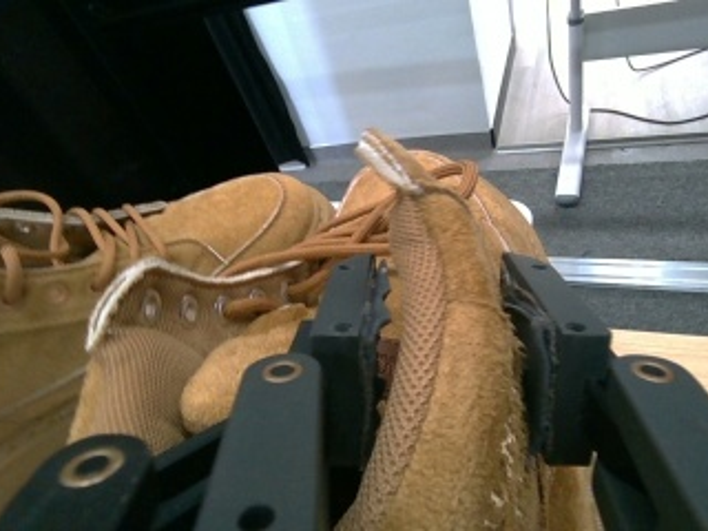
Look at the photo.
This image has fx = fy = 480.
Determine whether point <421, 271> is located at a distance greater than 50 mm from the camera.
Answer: Yes
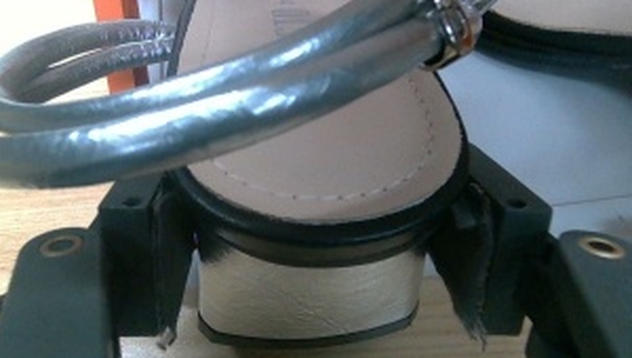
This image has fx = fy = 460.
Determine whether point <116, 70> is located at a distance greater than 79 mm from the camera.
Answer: Yes
